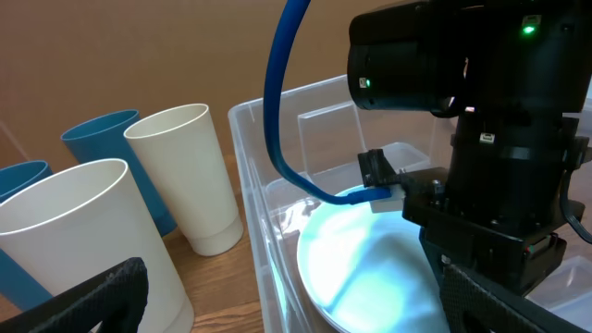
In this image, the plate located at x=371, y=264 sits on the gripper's right.
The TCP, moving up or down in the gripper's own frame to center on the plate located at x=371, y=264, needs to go 0.137 m down.
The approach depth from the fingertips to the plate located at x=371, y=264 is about 0.146 m.
